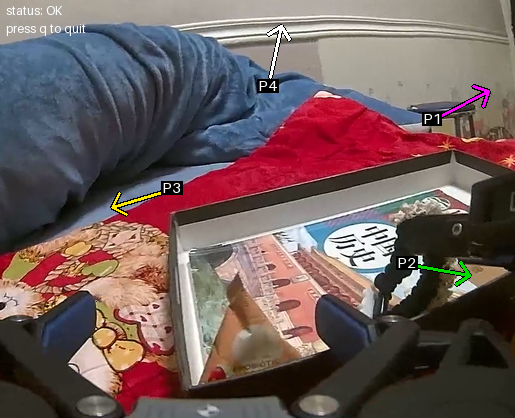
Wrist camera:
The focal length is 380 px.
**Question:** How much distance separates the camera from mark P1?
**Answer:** 215.8cm

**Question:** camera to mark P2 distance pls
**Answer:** 23.8cm

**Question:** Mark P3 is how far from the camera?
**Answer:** 55.4cm

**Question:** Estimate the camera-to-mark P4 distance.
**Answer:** 126.6cm

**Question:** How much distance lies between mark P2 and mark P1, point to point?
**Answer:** 254.2cm

